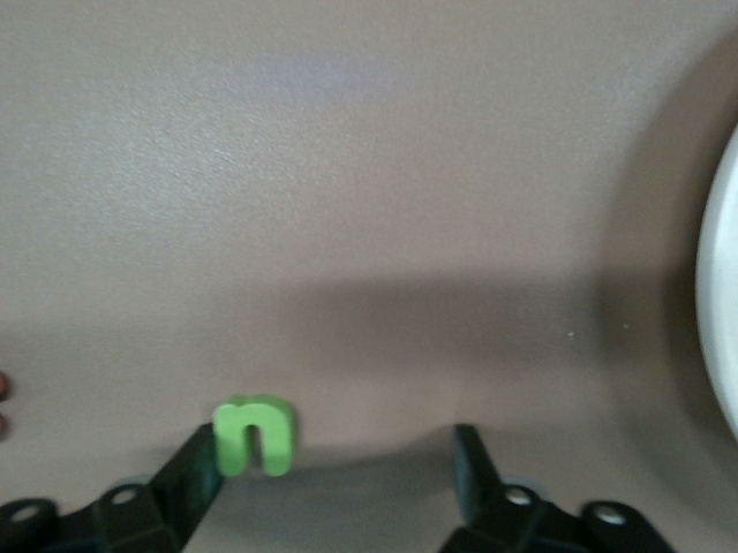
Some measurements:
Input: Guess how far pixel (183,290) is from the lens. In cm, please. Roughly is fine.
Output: 14 cm, roughly.
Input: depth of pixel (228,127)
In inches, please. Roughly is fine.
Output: Estimated at 5 in.
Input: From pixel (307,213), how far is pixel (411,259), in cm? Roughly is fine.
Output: Roughly 4 cm in a straight line.
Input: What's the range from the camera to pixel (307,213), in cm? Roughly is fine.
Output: About 14 cm.
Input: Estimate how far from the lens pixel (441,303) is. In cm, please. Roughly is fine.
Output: Maybe 14 cm.
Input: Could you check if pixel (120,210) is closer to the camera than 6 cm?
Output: Nope
